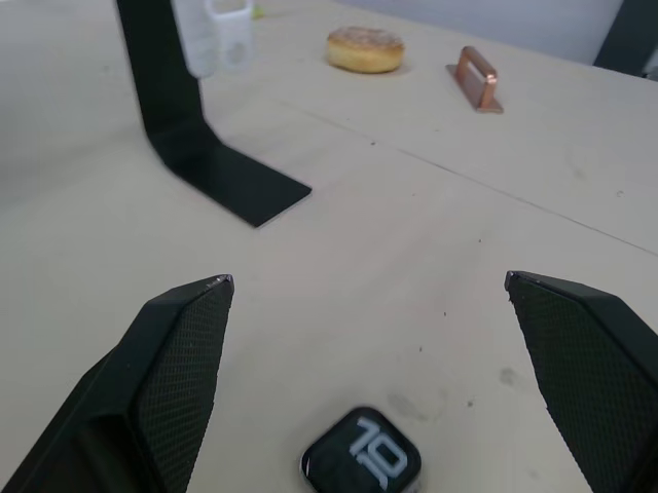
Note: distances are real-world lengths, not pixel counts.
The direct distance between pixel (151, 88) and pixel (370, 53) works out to 10.4 inches.
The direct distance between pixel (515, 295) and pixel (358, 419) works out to 3.4 inches.
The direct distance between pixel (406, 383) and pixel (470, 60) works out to 15.6 inches.
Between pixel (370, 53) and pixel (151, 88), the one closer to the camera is pixel (151, 88).
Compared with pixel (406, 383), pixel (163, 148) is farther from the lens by 4.8 inches.
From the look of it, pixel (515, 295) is 3.9 inches from the camera.
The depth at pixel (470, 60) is 17.4 inches.
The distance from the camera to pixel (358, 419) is 6.2 inches.
